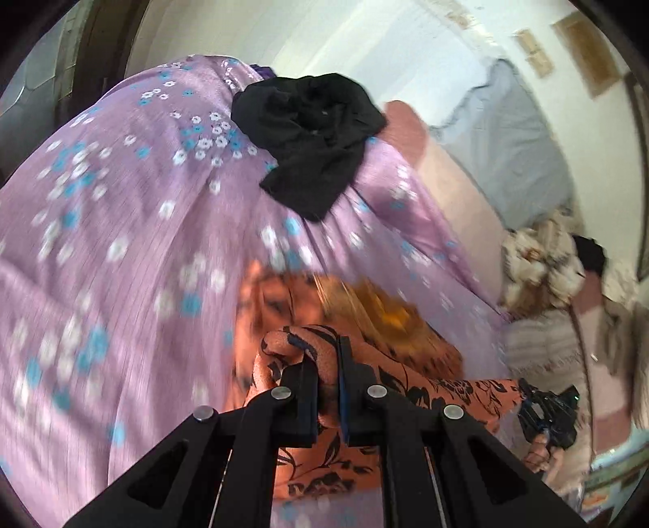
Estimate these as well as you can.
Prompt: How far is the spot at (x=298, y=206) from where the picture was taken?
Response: 0.366 m

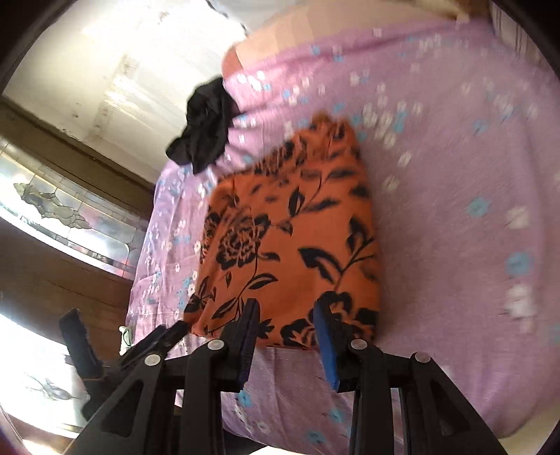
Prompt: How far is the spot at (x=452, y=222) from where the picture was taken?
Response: 0.154 m

